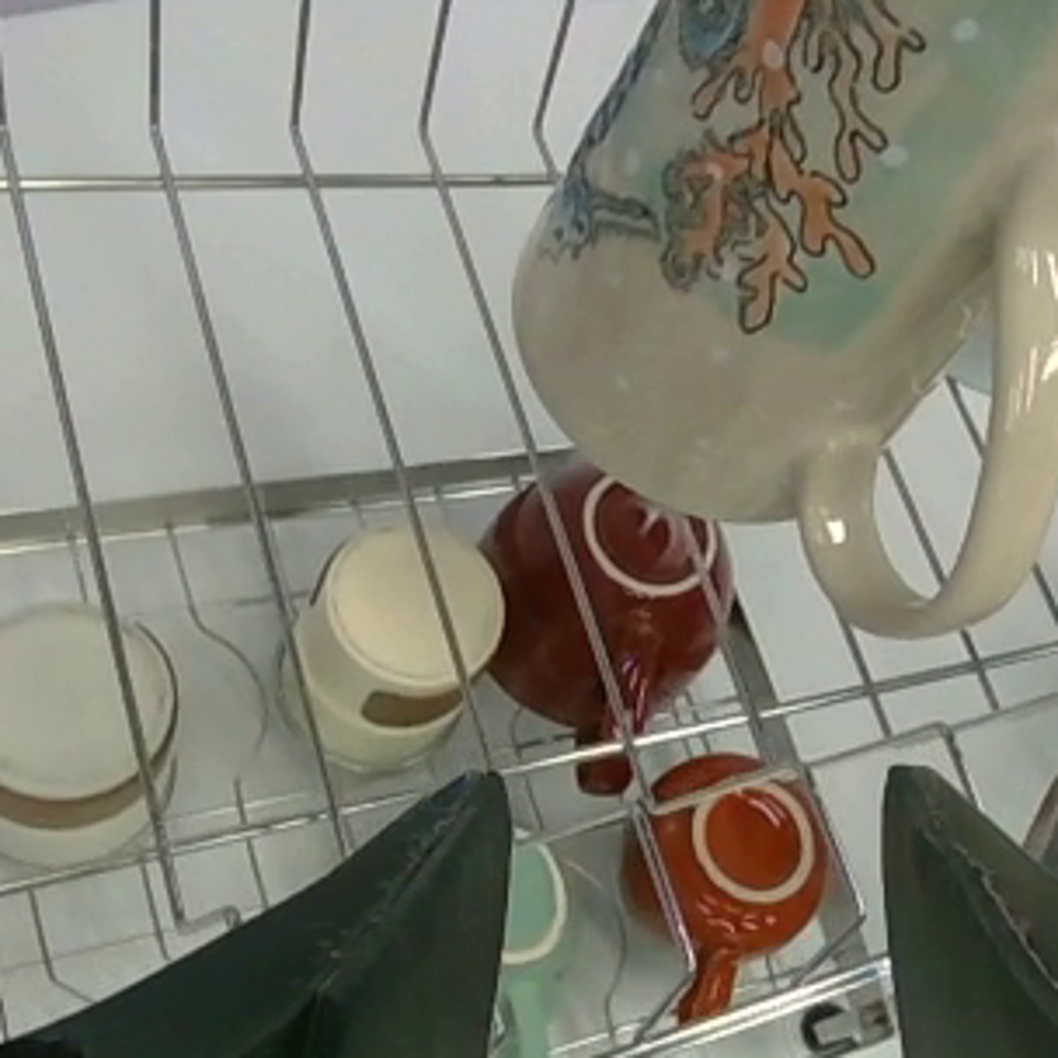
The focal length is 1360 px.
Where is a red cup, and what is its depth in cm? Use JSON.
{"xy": [645, 558], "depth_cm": 53.4}
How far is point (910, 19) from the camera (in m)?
0.191
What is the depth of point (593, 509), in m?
0.537
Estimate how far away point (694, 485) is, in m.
0.276
